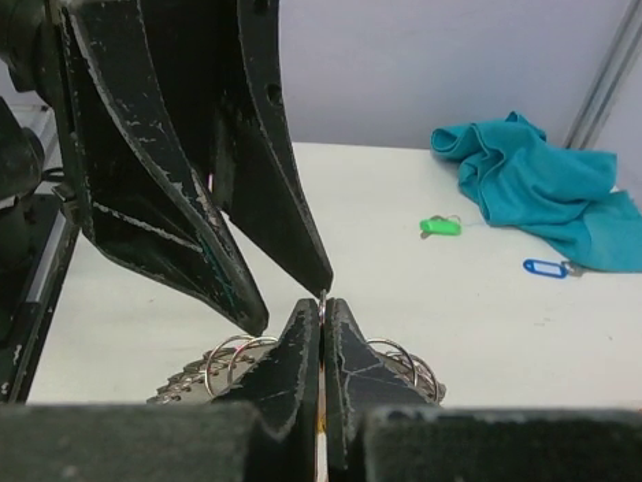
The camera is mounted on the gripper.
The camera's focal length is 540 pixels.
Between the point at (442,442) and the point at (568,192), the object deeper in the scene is the point at (568,192).
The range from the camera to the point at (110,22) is 0.159 m.
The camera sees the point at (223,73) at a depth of 0.208 m.
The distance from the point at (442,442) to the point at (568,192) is 0.686 m.
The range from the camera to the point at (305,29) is 0.686 m.
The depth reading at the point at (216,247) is 0.183 m.
